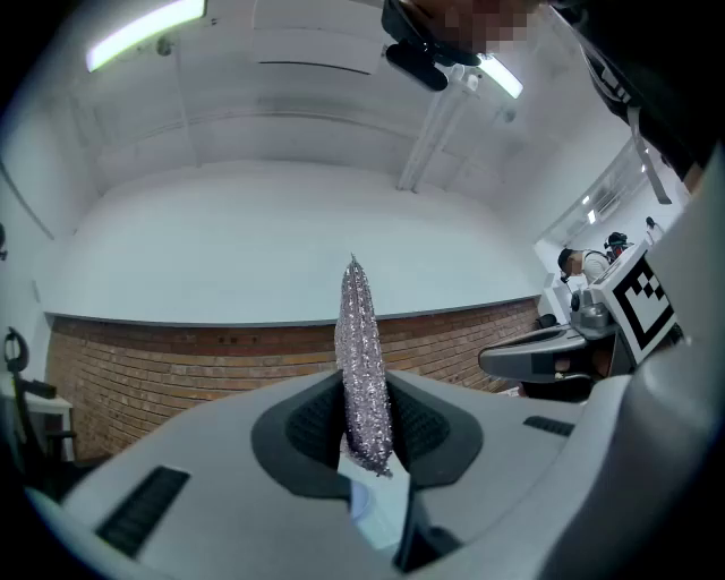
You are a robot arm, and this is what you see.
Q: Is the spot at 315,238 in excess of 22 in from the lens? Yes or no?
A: Yes
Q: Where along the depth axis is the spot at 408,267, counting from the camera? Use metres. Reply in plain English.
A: From where the picture was taken, the spot at 408,267 is about 1.258 m away.
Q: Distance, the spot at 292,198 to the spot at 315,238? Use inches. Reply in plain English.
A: The spot at 292,198 and the spot at 315,238 sit about 20.0 in from each other.
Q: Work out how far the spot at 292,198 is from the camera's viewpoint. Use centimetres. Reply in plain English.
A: Looking through the camera, the spot at 292,198 is about 131.6 cm away.
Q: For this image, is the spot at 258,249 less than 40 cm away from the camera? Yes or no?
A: No
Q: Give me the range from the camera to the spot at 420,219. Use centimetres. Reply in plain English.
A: The spot at 420,219 has a depth from the camera of 163.9 cm.
